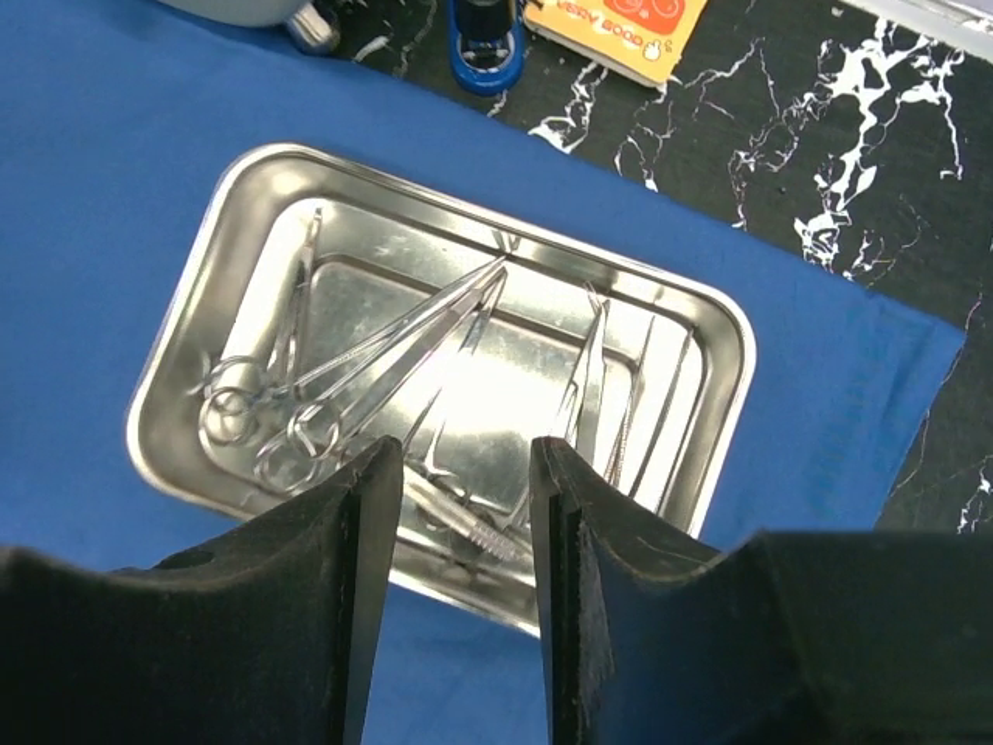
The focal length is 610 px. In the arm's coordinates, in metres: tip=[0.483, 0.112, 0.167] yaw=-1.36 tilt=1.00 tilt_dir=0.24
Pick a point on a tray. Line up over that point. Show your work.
Tray: at (397, 239)
Spot straight below the gripper: (486, 448)
Offset right in the image ≈ -0.044 m
Offset up in the image ≈ 0.102 m
Image right, in the arm's axes = (cos(yaw), sin(yaw)) = (cos(-1.36), sin(-1.36)) = (0.209, -0.978)
Image up, in the arm's axes = (-sin(yaw), cos(yaw)) = (0.978, 0.209)
Move = offset right × image right + offset up × image up = -0.044 × (0.209, -0.978) + 0.102 × (0.978, 0.209) = (0.091, 0.064) m
New position = tip + move = (0.483, 0.112) + (0.091, 0.064) = (0.574, 0.176) m
Distance to move = √(0.091² + 0.064²) = 0.111 m
Lined up already (within 0.02 m)? 0.111 ≥ 0.02, so no
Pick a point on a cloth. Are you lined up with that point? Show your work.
Cloth: at (132, 100)
Spot straight below the gripper: (486, 448)
Offset right in the image ≈ -0.179 m
Offset up in the image ≈ 0.175 m
Image right, in the arm's axes = (cos(yaw), sin(yaw)) = (cos(-1.36), sin(-1.36)) = (0.209, -0.978)
Image up, in the arm's axes = (-sin(yaw), cos(yaw)) = (0.978, 0.209)
Move = offset right × image right + offset up × image up = -0.179 × (0.209, -0.978) + 0.175 × (0.978, 0.209) = (0.134, 0.212) m
New position = tip + move = (0.483, 0.112) + (0.134, 0.212) = (0.617, 0.324) m
Distance to move = √(0.134² + 0.212²) = 0.251 m
Lined up (within 0.02 m)? 0.251 ≥ 0.02, so no
